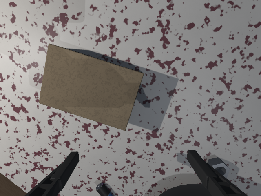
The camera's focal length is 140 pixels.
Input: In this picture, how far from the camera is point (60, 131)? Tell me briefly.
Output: From the lens, point (60, 131) is about 221 mm away.
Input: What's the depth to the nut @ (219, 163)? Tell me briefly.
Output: The nut @ (219, 163) has a depth from the camera of 198 mm.
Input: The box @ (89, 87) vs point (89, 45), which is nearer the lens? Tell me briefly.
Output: Weighing the box @ (89, 87) against point (89, 45) for camera distance, the nearer is the box @ (89, 87).
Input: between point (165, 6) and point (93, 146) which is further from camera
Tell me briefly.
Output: As for point (165, 6) and point (93, 146), the farther away is point (93, 146).
